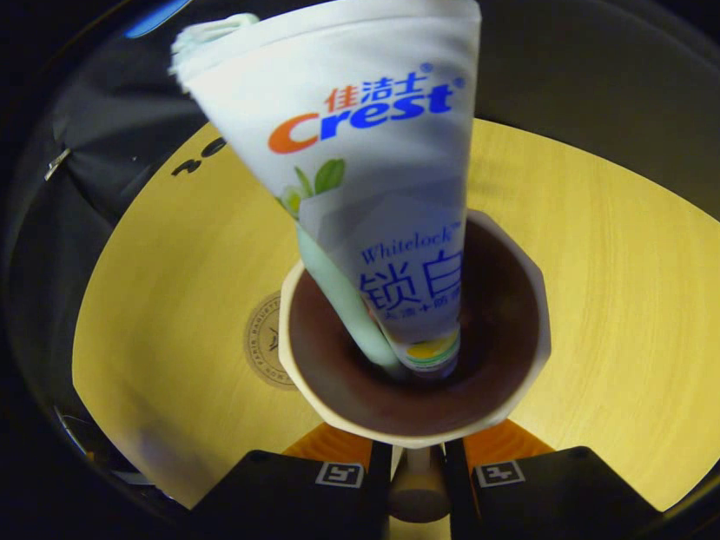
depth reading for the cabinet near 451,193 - not in view
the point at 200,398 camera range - 22.1 centimetres
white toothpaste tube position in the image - 369,164
